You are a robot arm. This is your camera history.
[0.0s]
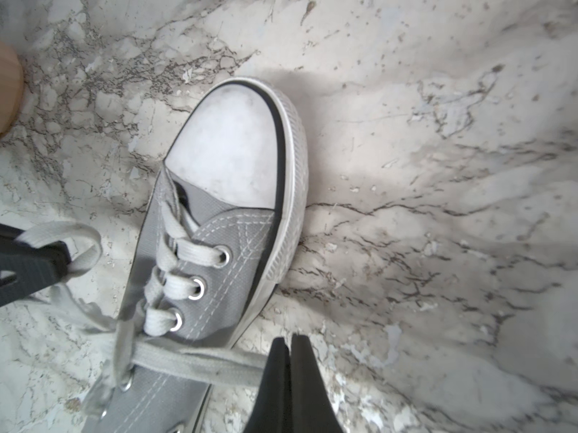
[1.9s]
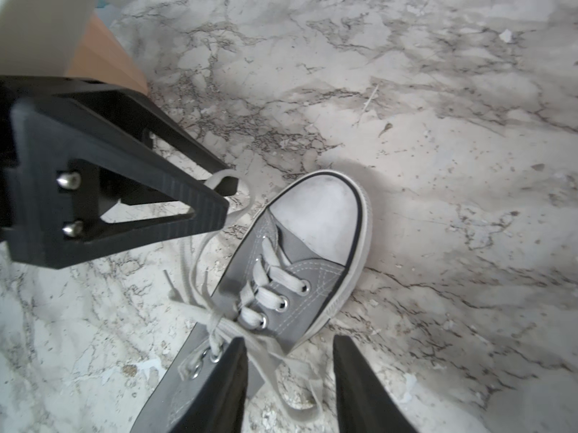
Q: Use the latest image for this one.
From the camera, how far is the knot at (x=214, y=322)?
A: Roughly 15.1 centimeters.
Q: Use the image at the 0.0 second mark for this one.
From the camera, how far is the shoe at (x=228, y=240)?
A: Somewhere near 10.4 centimeters.
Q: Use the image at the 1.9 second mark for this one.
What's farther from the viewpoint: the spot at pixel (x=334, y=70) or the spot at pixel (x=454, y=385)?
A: The spot at pixel (x=334, y=70).
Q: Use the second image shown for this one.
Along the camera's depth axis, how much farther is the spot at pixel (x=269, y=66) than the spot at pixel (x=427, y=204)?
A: 9.6 centimeters farther.
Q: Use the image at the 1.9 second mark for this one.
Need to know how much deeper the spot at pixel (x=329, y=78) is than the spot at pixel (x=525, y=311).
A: by 9.8 centimeters
